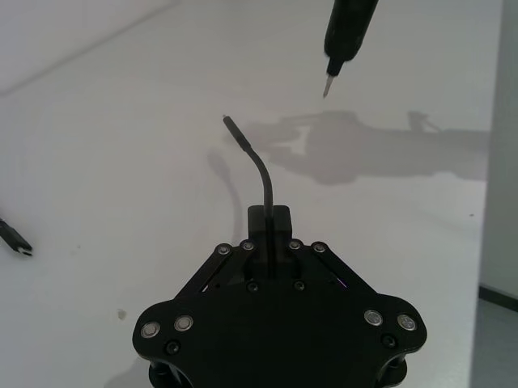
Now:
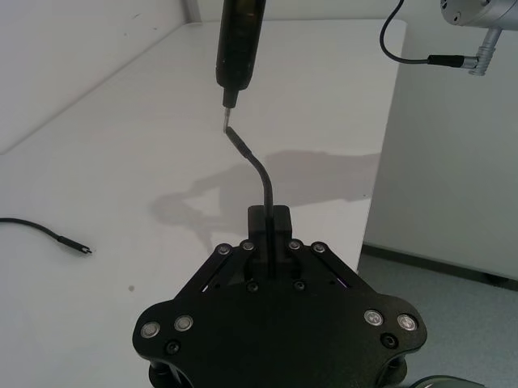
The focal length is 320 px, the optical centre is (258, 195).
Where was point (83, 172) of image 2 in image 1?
[89, 130]
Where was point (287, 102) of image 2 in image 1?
[354, 69]
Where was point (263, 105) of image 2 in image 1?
[322, 71]
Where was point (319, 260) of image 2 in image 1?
on the gripper
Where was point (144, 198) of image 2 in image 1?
[162, 171]
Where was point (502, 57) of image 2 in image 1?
out of view
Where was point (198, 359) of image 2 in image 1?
on the gripper
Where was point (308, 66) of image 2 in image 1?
[379, 31]
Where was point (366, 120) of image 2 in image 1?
[463, 100]
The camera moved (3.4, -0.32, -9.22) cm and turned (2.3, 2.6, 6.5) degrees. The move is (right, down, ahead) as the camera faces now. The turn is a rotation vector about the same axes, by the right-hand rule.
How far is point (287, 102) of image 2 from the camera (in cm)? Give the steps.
Same point in image 1: (354, 69)
Lens distortion: small
Without the rotation = (354, 69) rotated by (-2.3, -2.6, -6.5) degrees = (323, 76)
Parallax in x = 323 - 287 = 36 px
Pixels from centre = 323 - 258 = 65 px
Depth = (focal length * move right - pixels from centre * move ahead) / parallax = (320 * 3.4 - 65 * (-9.22)) / 36 = (1088 - (-599.3)) / 36 = 1687.3 / 36 = 46.9 cm
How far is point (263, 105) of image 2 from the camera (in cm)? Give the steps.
Same point in image 1: (322, 71)
Lens distortion: small
Without the rotation = (322, 71) rotated by (-2.3, -2.6, -6.5) degrees = (293, 81)
Parallax in x = 293 - 263 = 30 px
Pixels from centre = 293 - 258 = 35 px
Depth = (focal length * move right - pixels from centre * move ahead) / parallax = (320 * 3.4 - 35 * (-9.22)) / 30 = (1088 - (-322.7)) / 30 = 1410.7 / 30 = 47.0 cm
